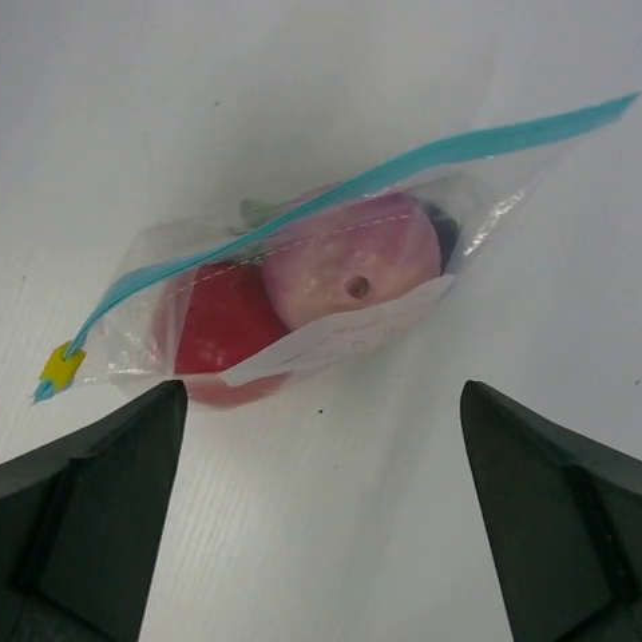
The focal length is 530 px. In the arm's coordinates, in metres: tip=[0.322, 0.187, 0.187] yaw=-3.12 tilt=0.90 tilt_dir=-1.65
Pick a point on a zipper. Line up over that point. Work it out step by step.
Zipper: at (336, 194)
Where the gripper would land: (301, 375)
Error right in the picture ~ 0.007 m
Error up in the picture ~ 0.062 m
Picture right, in the arm's axes = (cos(yaw), sin(yaw)) = (cos(-3.12), sin(-3.12)) = (-1.000, -0.022)
Picture up, in the arm's axes = (-sin(yaw), cos(yaw)) = (0.022, -1.000)
Move = error right * picture right + error up * picture up = 0.007 * (-1.000, -0.022) + 0.062 * (0.022, -1.000) = (-0.006, -0.062) m
Target = tip + move = (0.322, 0.187) + (-0.006, -0.062) = (0.316, 0.125) m
Length of the move = sqrt((-0.006)**2 + (-0.062)**2) = 0.062 m
Lined up before moving (within 0.02 m)? 0.062 >= 0.02, so no
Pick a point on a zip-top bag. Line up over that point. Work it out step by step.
Zip-top bag: at (297, 301)
Where the gripper would land: (301, 375)
Error right in the picture ~ -0.001 m
Error up in the picture ~ 0.031 m
Picture right, in the arm's axes = (cos(yaw), sin(yaw)) = (cos(-3.12), sin(-3.12)) = (-1.000, -0.022)
Picture up, in the arm's axes = (-sin(yaw), cos(yaw)) = (0.022, -1.000)
Move = error right * picture right + error up * picture up = -0.001 * (-1.000, -0.022) + 0.031 * (0.022, -1.000) = (0.002, -0.031) m
Target = tip + move = (0.322, 0.187) + (0.002, -0.031) = (0.324, 0.156) m
Length of the move = sqrt(0.002**2 + (-0.031)**2) = 0.031 m
Lined up before moving (within 0.02 m)? 0.031 >= 0.02, so no
